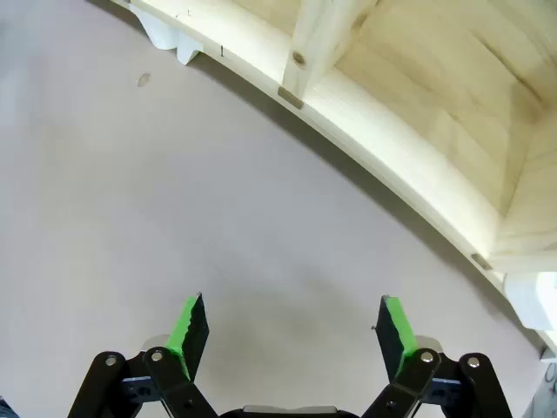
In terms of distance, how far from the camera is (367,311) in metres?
0.26

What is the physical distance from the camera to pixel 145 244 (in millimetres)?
243

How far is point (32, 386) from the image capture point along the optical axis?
0.20 metres

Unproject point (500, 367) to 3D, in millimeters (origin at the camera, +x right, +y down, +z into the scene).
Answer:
(249, 169, 264)

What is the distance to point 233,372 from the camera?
0.772 ft

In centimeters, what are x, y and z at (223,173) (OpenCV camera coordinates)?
(-4.7, -3.6, 26.0)

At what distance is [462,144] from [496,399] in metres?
0.20

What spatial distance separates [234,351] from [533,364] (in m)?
0.36

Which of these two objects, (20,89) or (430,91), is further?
(20,89)

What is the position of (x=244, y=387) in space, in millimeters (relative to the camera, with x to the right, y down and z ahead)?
(-28, 140, 234)

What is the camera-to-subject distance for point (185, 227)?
0.818 feet

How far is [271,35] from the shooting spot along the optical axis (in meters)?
0.21

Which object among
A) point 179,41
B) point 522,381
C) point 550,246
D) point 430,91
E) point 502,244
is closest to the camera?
point 550,246

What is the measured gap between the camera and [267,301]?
24.8 cm

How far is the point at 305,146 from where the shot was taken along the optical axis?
272 millimetres

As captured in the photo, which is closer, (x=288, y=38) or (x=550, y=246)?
(x=550, y=246)

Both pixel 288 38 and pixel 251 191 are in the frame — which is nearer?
pixel 288 38

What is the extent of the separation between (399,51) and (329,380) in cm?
28.0

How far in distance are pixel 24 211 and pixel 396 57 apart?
358 mm

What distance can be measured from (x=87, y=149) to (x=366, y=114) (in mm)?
240

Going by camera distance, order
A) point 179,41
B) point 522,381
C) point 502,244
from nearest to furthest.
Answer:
point 502,244
point 179,41
point 522,381

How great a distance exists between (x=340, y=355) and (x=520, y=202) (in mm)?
197

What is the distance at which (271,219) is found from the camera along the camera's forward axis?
0.848 feet
